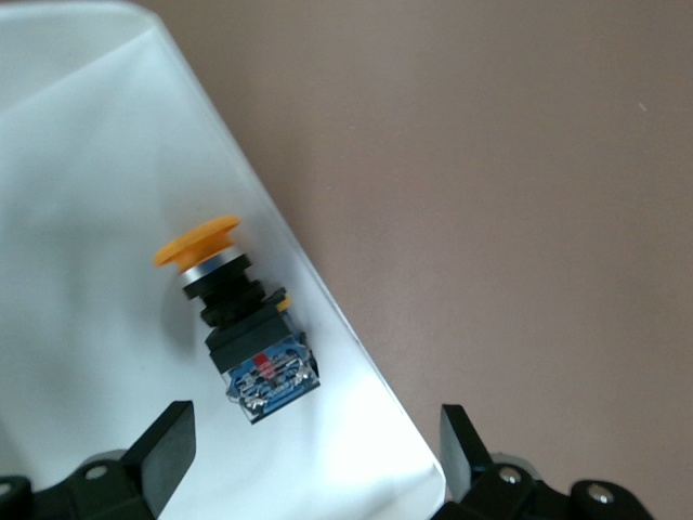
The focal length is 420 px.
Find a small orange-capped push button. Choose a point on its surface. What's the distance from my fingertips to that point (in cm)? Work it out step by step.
Where the fingertips would meet: at (321, 414), depth ≈ 16.4 cm
Small orange-capped push button: at (203, 243), depth ≈ 18.7 cm
Forward = object depth - fingertip depth = 18.7 - 16.4 = 2.3 cm
Right of the fingertips ≈ -5.5 cm
Down from the fingertips ≈ -6.8 cm
Total distance = √(forward² + right² + down²) = √(2.3² + (-5.5)² + (-6.8)²) = 9.0 cm
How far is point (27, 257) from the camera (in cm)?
21.3
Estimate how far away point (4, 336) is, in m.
0.211
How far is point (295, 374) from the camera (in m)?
0.187
